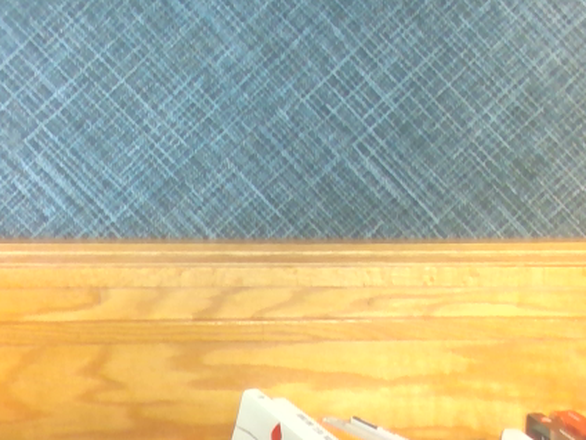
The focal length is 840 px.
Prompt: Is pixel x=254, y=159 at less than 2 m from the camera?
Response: Yes.

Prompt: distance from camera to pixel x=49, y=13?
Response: Approx. 1.135 m.

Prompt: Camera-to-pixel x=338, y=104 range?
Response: Approx. 1.130 m.

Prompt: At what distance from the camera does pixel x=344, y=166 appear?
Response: Approx. 1.134 m.

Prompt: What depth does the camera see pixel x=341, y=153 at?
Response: Approx. 1.133 m.

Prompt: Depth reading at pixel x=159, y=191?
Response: Approx. 1.142 m.

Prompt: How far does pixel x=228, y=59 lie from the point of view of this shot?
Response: Approx. 1.131 m.

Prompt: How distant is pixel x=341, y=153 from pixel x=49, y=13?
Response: Approx. 0.430 m.

